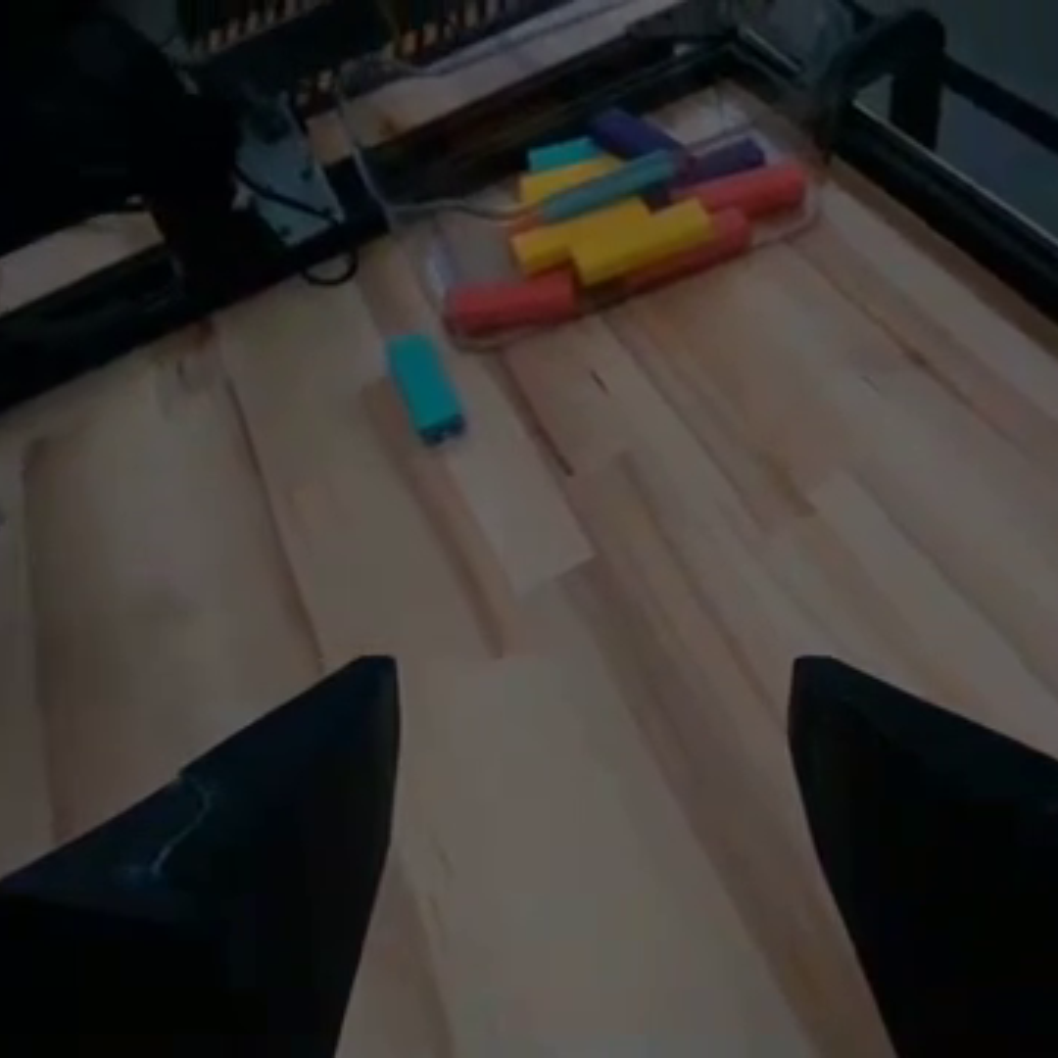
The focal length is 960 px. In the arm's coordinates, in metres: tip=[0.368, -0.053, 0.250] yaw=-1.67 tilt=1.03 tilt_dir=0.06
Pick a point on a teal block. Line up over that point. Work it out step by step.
Teal block: pixel (421, 380)
Spot straight below the gripper: below the image
Error right in the image ≈ -0.126 m
Error up in the image ≈ 0.329 m
Image right, in the arm's axes = (cos(yaw), sin(yaw)) = (cos(-1.67), sin(-1.67)) = (-0.099, -0.995)
Image up, in the arm's axes = (-sin(yaw), cos(yaw)) = (0.995, -0.099)
Move = error right × image right + error up × image up = -0.126 × (-0.099, -0.995) + 0.329 × (0.995, -0.099) = (0.340, 0.093) m
Goal = tip + move = (0.368, -0.053) + (0.340, 0.093) = (0.708, 0.040) m
Length of the move = √(0.340² + 0.093²) = 0.352 m
Lined up before the move (within 0.02 m)? 0.352 ≥ 0.02, so no
